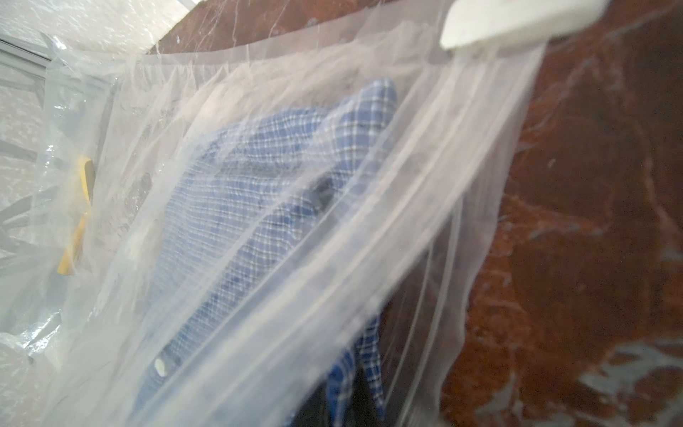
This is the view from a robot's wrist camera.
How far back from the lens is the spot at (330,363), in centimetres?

8.1 centimetres

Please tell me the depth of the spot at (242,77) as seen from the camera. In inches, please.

7.1 inches

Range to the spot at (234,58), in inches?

7.6 inches

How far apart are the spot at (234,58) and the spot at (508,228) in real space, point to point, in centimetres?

21.7 centimetres

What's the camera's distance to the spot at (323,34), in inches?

5.3 inches

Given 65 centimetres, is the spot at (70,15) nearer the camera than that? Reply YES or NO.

YES

